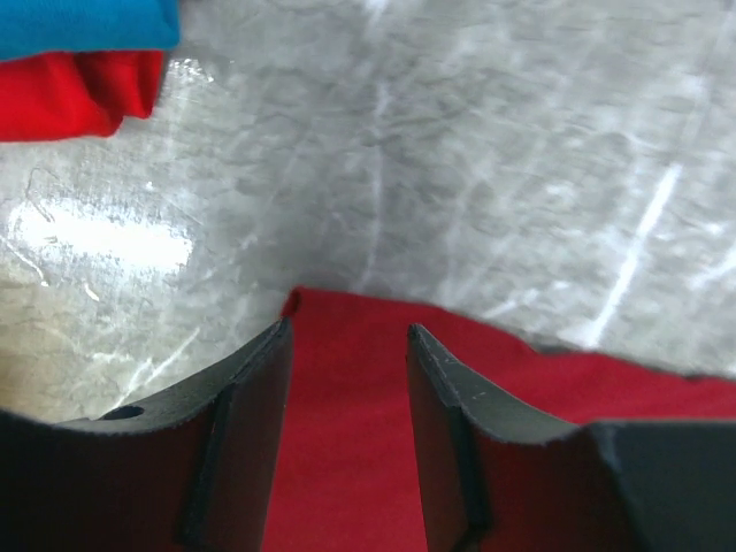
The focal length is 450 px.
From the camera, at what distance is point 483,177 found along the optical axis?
170 mm

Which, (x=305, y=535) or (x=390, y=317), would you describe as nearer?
(x=390, y=317)

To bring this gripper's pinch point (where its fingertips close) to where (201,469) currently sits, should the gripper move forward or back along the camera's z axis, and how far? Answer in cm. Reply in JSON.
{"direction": "back", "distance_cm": 7.8}

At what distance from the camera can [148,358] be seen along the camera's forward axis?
17.0cm

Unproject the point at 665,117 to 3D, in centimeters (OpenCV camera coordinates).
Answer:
(11.8, -6.4, 17.6)

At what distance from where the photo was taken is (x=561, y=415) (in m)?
0.225

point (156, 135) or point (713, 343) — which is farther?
point (713, 343)

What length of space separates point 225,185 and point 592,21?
0.139m

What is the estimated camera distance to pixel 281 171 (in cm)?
15.3

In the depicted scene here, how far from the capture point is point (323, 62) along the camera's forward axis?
14.2cm

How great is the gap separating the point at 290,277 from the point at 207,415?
98 millimetres

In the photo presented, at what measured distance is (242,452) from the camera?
9.3 cm

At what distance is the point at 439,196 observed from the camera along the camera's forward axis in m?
0.169

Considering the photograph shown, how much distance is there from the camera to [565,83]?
0.162 meters

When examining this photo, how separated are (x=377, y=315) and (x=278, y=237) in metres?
0.052

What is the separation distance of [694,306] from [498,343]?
10.8 centimetres

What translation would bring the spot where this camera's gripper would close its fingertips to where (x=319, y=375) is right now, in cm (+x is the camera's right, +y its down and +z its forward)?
(-1.4, 2.3, 4.0)

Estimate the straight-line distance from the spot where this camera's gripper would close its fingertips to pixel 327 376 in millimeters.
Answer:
49

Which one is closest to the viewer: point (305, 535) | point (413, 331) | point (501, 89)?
point (413, 331)

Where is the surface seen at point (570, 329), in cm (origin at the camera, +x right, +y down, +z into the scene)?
(9.7, 2.4, 21.2)

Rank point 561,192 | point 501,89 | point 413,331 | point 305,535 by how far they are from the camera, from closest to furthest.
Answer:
point 413,331
point 501,89
point 561,192
point 305,535

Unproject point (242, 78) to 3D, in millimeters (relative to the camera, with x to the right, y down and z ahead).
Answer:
(-39, -62, 139)

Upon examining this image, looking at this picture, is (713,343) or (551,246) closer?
(551,246)

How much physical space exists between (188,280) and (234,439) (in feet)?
0.291

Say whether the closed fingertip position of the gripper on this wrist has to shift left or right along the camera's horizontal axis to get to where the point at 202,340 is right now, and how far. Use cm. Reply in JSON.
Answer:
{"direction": "left", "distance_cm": 5.7}

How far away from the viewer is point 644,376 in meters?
0.232

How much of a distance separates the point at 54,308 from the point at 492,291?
167 millimetres
